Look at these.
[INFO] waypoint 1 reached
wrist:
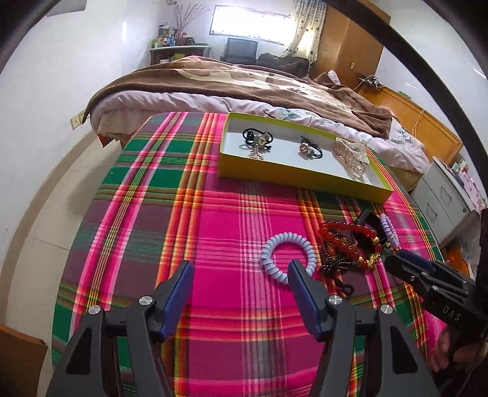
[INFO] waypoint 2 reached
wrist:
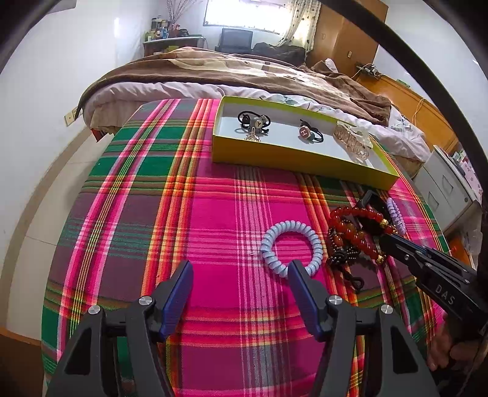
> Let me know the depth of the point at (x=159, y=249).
5.2 inches
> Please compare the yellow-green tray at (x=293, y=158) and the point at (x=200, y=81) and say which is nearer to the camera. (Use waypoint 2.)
the yellow-green tray at (x=293, y=158)
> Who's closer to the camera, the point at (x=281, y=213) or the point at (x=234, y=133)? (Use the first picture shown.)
the point at (x=281, y=213)
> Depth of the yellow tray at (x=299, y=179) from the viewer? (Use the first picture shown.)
8.7 inches
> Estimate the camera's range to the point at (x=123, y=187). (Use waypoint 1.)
7.5 inches
